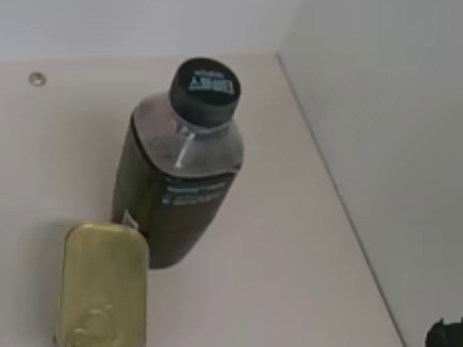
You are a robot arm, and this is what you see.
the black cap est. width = 4.0cm
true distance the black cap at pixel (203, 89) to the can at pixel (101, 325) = 15.7cm
